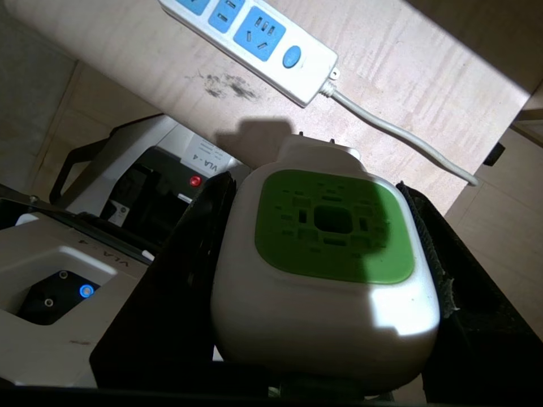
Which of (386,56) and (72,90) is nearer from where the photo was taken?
(386,56)

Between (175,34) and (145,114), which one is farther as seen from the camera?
(145,114)

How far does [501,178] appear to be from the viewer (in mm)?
1075

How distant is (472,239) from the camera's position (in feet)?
3.57

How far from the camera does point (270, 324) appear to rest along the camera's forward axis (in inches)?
2.97

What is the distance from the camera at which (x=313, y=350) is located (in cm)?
7.2

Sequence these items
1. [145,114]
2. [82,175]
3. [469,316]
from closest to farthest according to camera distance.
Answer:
[469,316] → [82,175] → [145,114]

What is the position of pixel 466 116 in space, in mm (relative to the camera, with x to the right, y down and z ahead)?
(190, -85, 350)

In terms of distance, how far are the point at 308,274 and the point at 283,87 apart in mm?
273

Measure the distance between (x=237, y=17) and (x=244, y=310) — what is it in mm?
304

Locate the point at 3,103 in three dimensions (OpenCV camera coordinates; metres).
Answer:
(-0.764, -0.285, 1.067)

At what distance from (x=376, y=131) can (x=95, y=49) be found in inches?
10.90

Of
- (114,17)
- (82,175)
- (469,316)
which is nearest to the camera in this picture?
(469,316)

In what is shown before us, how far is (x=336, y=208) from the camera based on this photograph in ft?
0.32

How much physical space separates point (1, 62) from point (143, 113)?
42.7cm

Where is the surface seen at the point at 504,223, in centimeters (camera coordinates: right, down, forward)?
(70.2, 5.9, 108.0)

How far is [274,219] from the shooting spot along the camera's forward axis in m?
0.09

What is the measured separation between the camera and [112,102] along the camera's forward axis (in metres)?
1.06

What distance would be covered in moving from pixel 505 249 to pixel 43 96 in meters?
1.43

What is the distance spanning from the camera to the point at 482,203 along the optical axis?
1081mm

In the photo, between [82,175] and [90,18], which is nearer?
[90,18]

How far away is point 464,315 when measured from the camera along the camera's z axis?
0.258ft

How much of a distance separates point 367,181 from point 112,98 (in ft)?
3.61
